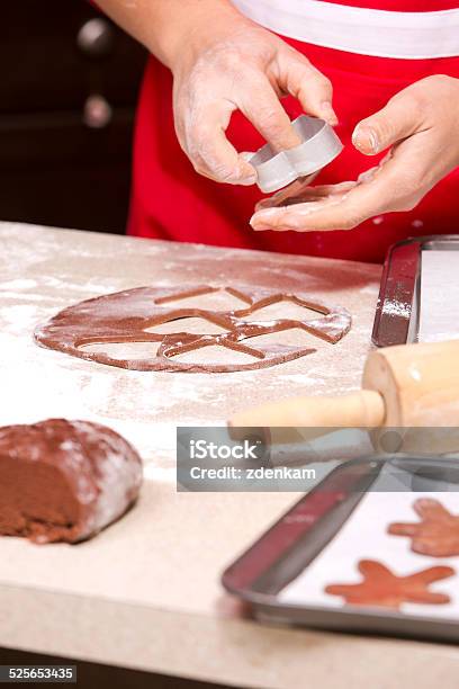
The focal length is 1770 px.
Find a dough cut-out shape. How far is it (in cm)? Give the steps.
Pixel: (161, 310)
Opposite edges: (35, 332), (350, 325)
Span in the image = √((350 − 35)² + (332 − 325)²) = 315 px
Real span ≈ 23.0 cm
Depth = focal length × real span ÷ span in the image = 1770 × 23.0 ÷ 315 = 129.2 cm
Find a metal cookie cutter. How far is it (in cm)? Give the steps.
Pixel: (298, 155)
Opposite edges: (257, 182), (333, 132)
Span in the image = √((333 − 257)² + (182 − 132)²) = 91 px
Real span ≈ 6.8 cm
Depth = focal length × real span ÷ span in the image = 1770 × 6.8 ÷ 91 = 132.3 cm
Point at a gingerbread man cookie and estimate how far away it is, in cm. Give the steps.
Pixel: (392, 587)
Opposite edges: (325, 589), (455, 573)
Span in the image = √((455 − 325)² + (589 − 573)²) = 131 px
Real span ≈ 6.9 cm
Depth = focal length × real span ÷ span in the image = 1770 × 6.9 ÷ 131 = 93.2 cm
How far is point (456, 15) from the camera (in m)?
1.444
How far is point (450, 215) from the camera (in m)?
1.496
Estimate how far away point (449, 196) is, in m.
1.482
